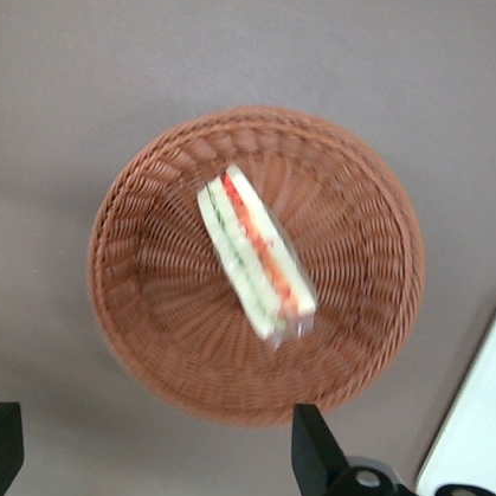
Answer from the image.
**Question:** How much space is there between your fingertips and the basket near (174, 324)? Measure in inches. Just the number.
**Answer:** 12

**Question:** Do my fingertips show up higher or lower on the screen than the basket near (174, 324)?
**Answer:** lower

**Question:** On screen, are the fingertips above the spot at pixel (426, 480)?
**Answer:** yes

